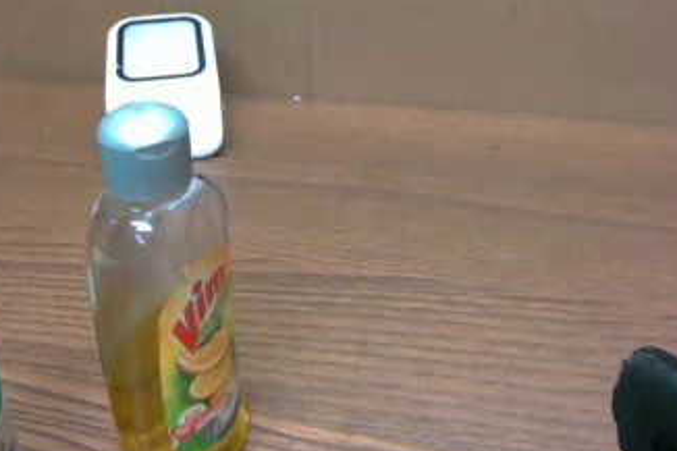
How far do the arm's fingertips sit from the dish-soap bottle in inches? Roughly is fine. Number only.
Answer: 6
